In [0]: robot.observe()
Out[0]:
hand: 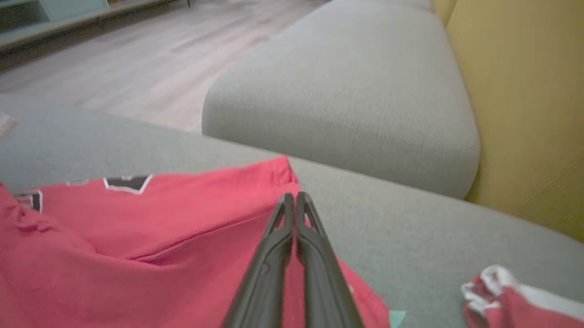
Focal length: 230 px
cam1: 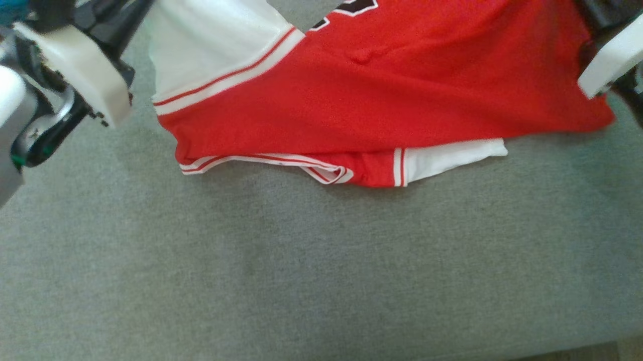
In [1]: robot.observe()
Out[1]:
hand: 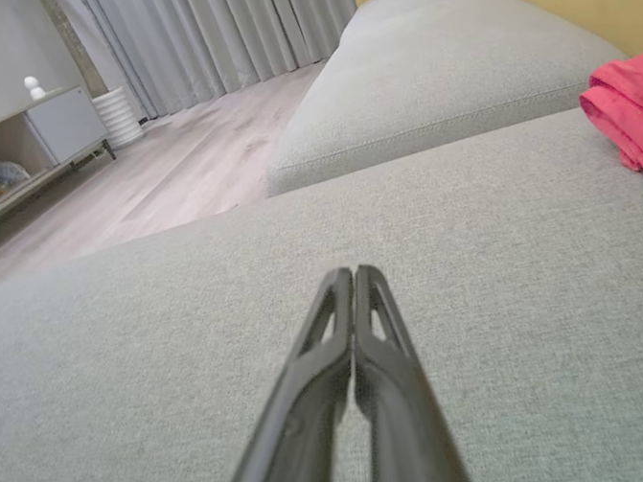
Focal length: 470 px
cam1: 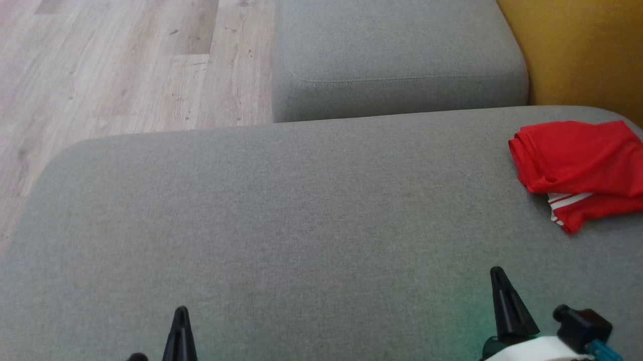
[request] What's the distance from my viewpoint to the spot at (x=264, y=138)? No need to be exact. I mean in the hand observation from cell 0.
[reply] 43 cm
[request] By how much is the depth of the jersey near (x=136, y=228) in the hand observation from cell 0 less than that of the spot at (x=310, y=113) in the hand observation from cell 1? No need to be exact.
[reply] 62 cm
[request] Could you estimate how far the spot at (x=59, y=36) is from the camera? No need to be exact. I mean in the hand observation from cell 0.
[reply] 167 cm
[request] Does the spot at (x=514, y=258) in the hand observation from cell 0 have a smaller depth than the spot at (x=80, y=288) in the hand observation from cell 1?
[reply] Yep
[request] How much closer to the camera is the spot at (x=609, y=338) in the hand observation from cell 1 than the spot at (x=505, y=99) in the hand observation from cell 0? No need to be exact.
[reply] 20 cm
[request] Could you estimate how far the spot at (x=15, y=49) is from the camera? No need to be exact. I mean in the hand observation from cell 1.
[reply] 292 cm
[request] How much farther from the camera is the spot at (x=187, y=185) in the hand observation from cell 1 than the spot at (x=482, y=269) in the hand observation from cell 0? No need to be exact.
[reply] 184 cm
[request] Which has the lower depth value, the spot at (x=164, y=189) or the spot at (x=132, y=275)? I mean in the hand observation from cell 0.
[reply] The spot at (x=132, y=275)
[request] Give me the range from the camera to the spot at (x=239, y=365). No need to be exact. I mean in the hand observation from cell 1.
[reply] 26 cm
